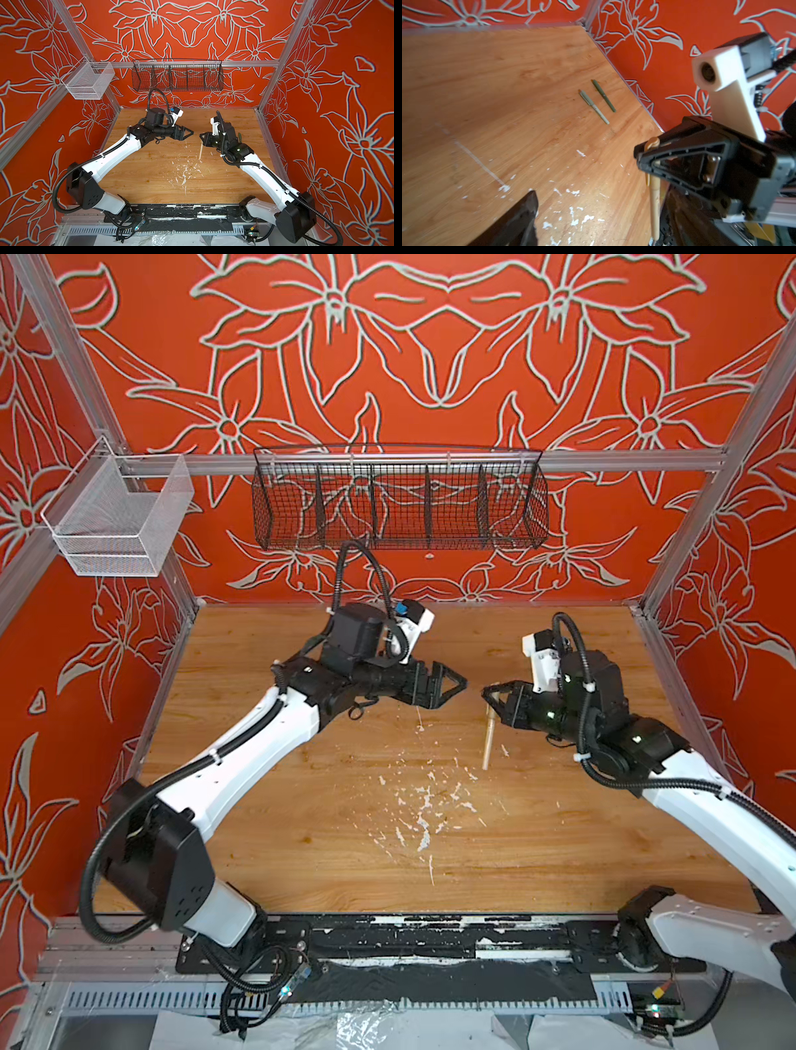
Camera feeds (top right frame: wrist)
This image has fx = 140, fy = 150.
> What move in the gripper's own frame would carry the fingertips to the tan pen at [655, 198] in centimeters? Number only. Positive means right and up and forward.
(+6.1, -6.0, +4.1)
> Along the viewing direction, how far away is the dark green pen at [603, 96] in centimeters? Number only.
51.4
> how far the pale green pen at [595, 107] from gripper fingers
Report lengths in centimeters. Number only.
38.2
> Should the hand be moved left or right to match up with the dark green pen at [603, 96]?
right
